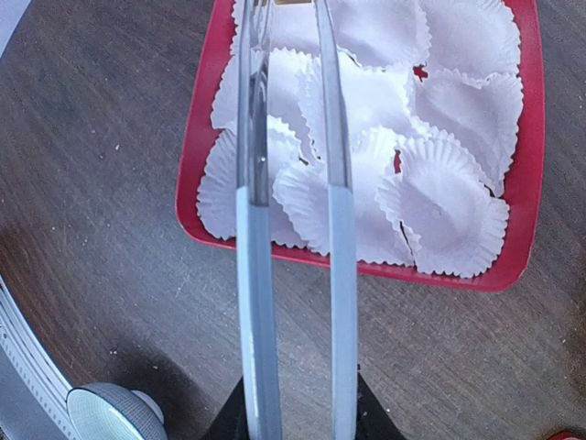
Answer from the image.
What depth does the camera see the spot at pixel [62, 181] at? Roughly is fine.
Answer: I'd say 248 mm.
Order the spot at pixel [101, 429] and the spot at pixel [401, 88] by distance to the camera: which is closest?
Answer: The spot at pixel [401, 88] is closer to the camera.
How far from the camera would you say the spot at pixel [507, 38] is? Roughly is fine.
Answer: The spot at pixel [507, 38] sits about 137 mm away.
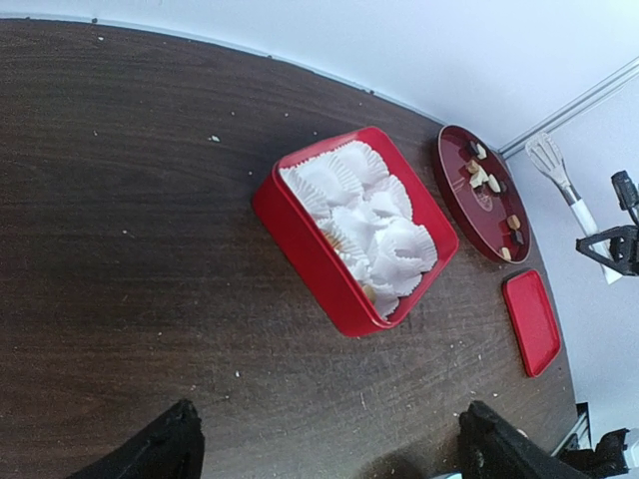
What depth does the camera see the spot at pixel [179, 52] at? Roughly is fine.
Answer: I'd say 346 mm.
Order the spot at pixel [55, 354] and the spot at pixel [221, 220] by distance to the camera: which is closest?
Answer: The spot at pixel [55, 354] is closer to the camera.
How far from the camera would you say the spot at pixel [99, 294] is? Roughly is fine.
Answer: The spot at pixel [99, 294] sits about 220 mm away.
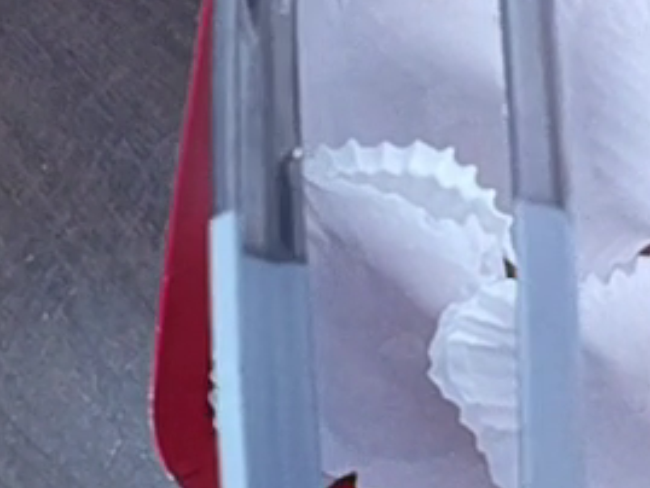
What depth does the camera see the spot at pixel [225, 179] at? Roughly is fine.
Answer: I'd say 67 mm.
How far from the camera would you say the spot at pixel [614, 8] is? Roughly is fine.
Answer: The spot at pixel [614, 8] sits about 151 mm away.
